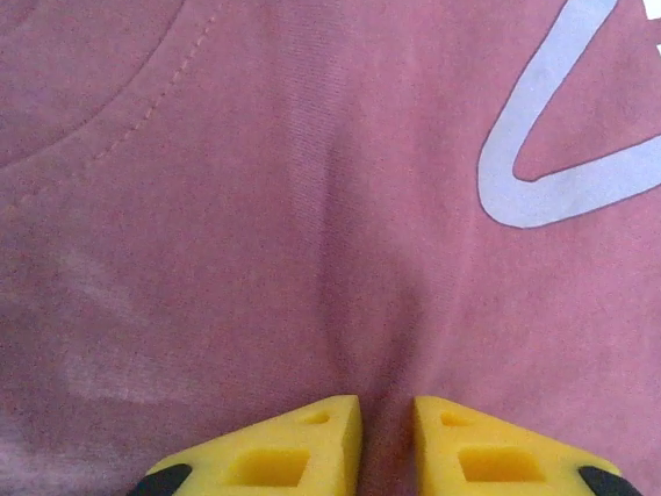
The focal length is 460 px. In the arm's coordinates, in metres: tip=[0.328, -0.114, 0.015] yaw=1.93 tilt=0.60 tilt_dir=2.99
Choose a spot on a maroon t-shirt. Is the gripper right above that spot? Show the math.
Maroon t-shirt: pixel (291, 191)
Where the gripper would land: (383, 421)
Gap right in the picture ~ -0.019 m
Gap up in the picture ~ 0.046 m
Picture right, in the arm's axes = (cos(yaw), sin(yaw)) = (cos(1.93), sin(1.93)) = (-0.352, 0.936)
Picture up, in the arm's axes = (-sin(yaw), cos(yaw)) = (-0.936, -0.352)
Move = gap right * picture right + gap up * picture up = -0.019 * (-0.352, 0.936) + 0.046 * (-0.936, -0.352) = (-0.036, -0.034) m
Target = tip + move = (0.328, -0.114) + (-0.036, -0.034) = (0.292, -0.148) m
Distance to move = sqrt((-0.036)**2 + (-0.034)**2) = 0.050 m
Lined up (within 0.02 m)? 0.050 >= 0.02, so no
